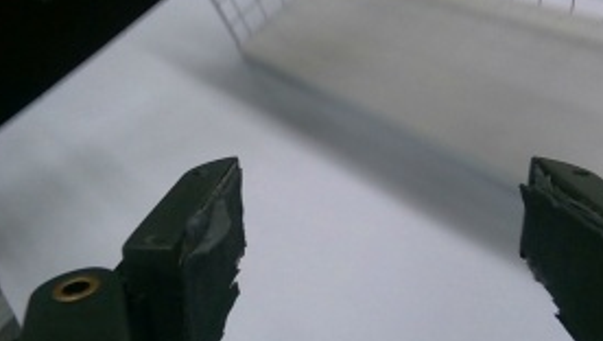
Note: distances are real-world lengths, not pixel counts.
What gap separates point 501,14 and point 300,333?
0.29 m

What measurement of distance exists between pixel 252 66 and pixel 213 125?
0.07 meters

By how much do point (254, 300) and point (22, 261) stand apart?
0.730 ft

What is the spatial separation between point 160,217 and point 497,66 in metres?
0.32

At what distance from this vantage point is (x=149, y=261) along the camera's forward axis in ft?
0.23

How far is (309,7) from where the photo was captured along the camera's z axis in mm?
462

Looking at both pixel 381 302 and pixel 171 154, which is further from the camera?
pixel 171 154

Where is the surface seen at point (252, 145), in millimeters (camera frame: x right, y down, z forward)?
(-40, -21, 402)

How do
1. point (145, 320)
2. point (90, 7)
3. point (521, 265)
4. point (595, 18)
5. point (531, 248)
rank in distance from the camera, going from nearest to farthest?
point (145, 320), point (531, 248), point (521, 265), point (595, 18), point (90, 7)

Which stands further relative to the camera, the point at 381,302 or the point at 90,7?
the point at 90,7

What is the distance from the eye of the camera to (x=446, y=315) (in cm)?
27.0

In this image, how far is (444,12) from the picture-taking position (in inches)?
15.45

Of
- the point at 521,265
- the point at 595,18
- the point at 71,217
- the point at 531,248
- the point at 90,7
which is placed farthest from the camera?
the point at 90,7

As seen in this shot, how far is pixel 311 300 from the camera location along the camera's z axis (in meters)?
0.31

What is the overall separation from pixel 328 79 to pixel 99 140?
0.770 ft

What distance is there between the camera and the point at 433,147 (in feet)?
1.11

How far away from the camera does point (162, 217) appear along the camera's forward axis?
80 mm

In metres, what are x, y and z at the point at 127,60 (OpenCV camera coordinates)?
(-0.191, -0.123, 0.542)

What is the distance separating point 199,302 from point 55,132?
49.2 cm

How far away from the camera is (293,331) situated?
0.978 feet

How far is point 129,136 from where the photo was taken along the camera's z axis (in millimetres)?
464

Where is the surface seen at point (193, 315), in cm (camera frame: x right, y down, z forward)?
(-1.7, 2.3, 7.6)
